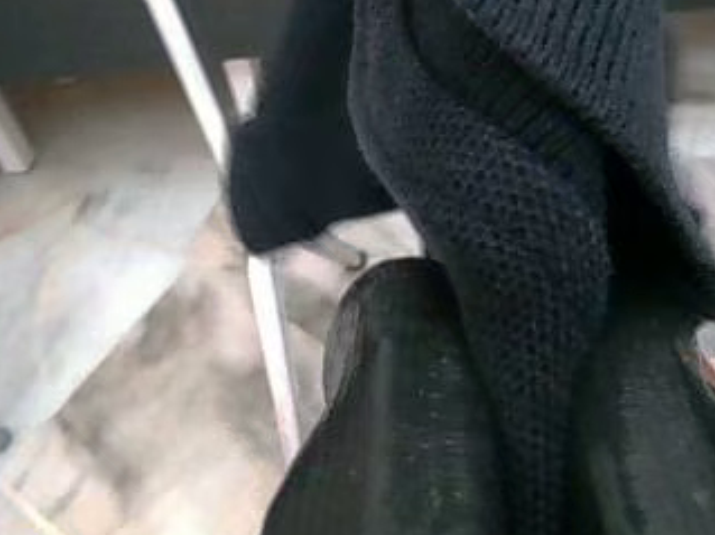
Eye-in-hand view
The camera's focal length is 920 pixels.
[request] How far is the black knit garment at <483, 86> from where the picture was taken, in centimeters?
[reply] 7 cm.
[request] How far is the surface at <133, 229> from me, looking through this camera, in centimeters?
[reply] 125 cm.
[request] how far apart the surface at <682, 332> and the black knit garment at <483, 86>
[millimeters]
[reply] 25 mm.
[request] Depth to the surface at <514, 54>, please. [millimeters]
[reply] 67 mm.
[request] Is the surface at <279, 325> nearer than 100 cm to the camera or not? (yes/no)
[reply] Yes.
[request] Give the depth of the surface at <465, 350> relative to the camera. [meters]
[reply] 0.07 m.
